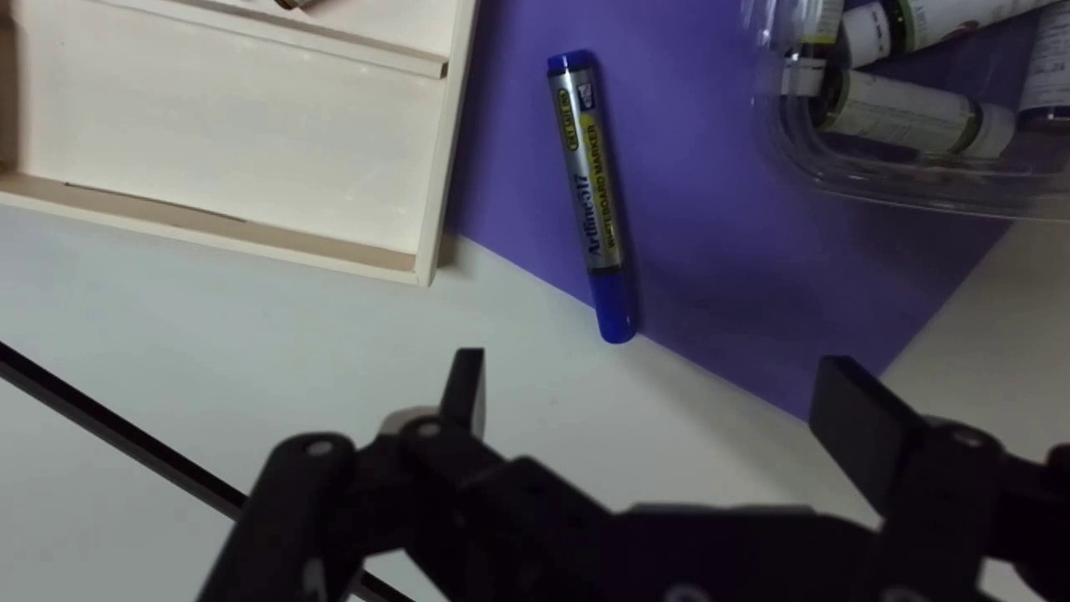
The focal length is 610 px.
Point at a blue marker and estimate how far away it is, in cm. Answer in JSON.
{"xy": [593, 192], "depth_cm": 25.8}
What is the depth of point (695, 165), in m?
0.271
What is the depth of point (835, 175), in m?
0.256
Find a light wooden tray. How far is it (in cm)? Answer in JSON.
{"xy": [251, 133], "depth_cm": 26.6}
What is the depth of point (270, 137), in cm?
26.7
